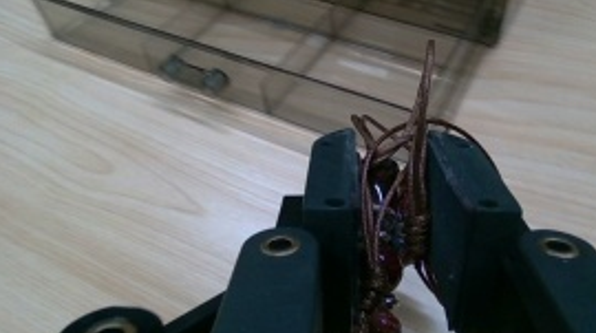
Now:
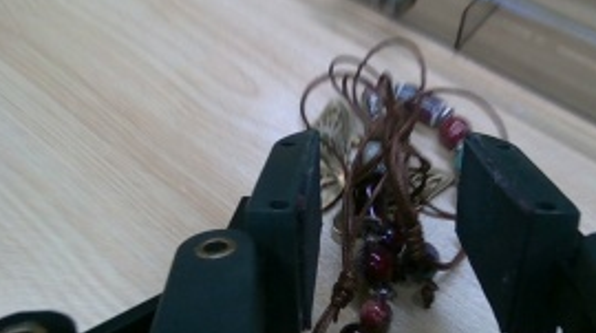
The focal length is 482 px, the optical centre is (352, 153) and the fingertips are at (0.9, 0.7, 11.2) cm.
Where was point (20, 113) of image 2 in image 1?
out of view
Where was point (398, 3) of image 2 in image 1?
[214, 85]
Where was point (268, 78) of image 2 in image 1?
[119, 157]
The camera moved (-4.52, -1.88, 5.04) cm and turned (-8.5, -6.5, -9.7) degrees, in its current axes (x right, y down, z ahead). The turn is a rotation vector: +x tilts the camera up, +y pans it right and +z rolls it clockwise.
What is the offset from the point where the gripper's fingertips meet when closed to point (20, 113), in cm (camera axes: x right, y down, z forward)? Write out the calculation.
Same point in image 1: out of view, so can't triangulate
Depth ≈ 15.6 cm
Right of the camera ≈ -10.9 cm
Down from the camera ≈ -1.3 cm
From the fingertips = (right, down, depth) − fingertips = (-10.9, -1.3, 15.6) − (0.9, 0.7, 11.2) = (-11.8, -2.0, 4.4) cm
Between the fingers? no
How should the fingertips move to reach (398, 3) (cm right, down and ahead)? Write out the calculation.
Same point in image 1: (214, 85)
Lens distortion: small
With the camera's turn undone = (214, 85) rotated by (8.5, 6.5, 9.7) degrees = (287, -5)
Parallax in x = 287 − 398 = -111 px
Pixels from centre = 287 − 352 = -65 px
Depth = (focal length × move right − pixels from centre × move ahead) / parallax = (482 × (-4.52) − (-65) × 5.04) / (-111) = (-2178.64 − (-327.6)) / (-111) = -1851.04 / (-111) = 16.7 cm
Right of the camera = (x − centre x) × depth / focal length = (398 − 352) × 16.7 / 482 = 1.6 cm
Down from the camera = (y − centre y) × depth / focal length = (3 − 153) × 16.7 / 482 = -5.2 cm
From the fingertips = (right, down, depth) − fingertips = (1.6, -5.2, 16.7) − (0.9, 0.7, 11.2) = (0.7, -5.9, 5.5) cm
Between the fingers? no
